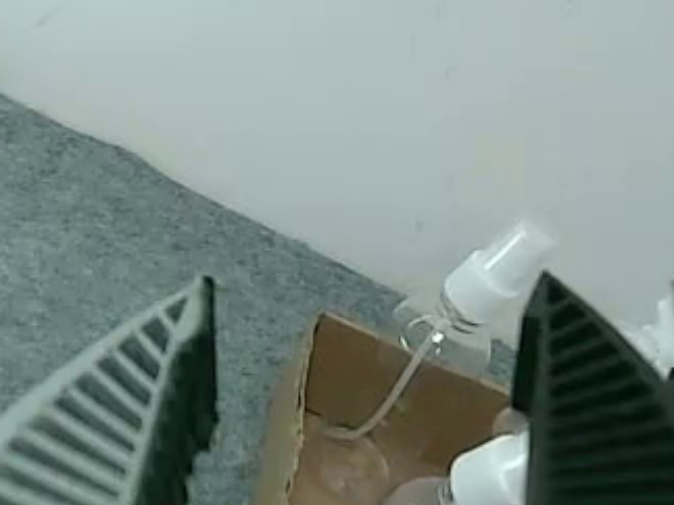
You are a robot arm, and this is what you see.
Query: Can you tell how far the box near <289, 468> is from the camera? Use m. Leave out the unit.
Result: 0.341
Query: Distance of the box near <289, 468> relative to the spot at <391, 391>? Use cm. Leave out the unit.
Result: 8.4
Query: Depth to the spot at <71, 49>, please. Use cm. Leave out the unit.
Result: 51.0
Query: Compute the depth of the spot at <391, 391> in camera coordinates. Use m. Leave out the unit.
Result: 0.412
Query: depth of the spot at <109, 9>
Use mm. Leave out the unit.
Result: 494
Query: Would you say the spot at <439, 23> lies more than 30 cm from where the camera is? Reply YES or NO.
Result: YES
